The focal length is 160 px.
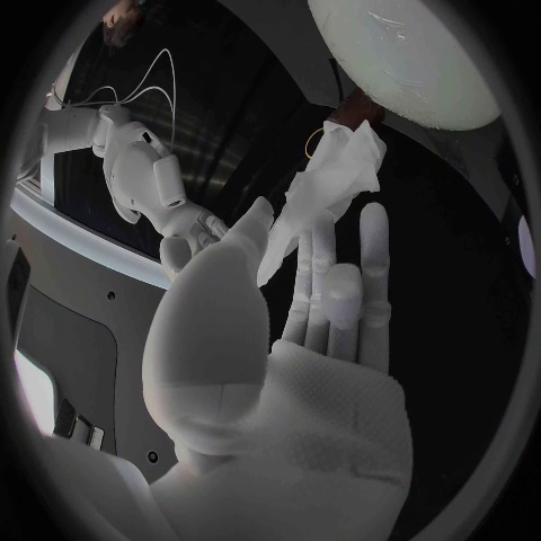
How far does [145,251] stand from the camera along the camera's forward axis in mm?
1152

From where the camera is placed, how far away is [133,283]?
3.219 feet

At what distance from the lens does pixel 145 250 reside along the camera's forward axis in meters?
1.142

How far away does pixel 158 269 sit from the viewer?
4.007 ft

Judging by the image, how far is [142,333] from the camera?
892 millimetres

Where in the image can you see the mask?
(327, 186)
